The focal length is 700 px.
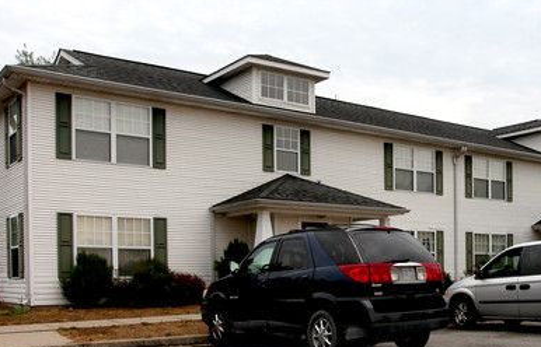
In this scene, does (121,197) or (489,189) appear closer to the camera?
(121,197)

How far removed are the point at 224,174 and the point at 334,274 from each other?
11.8 meters

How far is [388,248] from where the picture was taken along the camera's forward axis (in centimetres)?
978

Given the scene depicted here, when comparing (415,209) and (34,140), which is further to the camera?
(415,209)

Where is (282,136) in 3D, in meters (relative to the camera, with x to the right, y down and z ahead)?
(0.39, -1.21, 22.58)

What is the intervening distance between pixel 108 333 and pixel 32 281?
567cm

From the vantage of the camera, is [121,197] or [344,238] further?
[121,197]

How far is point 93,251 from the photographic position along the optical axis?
59.8ft

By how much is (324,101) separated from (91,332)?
16153 mm

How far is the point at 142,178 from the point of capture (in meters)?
19.3

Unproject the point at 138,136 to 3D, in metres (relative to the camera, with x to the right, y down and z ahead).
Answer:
(-3.65, -1.03, 19.38)

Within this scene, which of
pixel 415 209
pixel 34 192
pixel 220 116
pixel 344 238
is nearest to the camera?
pixel 344 238

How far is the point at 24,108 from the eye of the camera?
1777cm

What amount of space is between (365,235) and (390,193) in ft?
51.8

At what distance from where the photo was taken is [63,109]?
18.1m

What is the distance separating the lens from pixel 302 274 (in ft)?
32.9

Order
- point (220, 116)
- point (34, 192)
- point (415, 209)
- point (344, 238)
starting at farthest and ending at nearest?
1. point (415, 209)
2. point (220, 116)
3. point (34, 192)
4. point (344, 238)

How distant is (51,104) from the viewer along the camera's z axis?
1791 centimetres

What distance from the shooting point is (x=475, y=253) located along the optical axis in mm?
27951

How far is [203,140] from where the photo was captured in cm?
2064

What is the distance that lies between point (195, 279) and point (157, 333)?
266 inches

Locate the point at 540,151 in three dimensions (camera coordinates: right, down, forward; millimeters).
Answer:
(12700, -1023, 32433)

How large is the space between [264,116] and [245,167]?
172cm
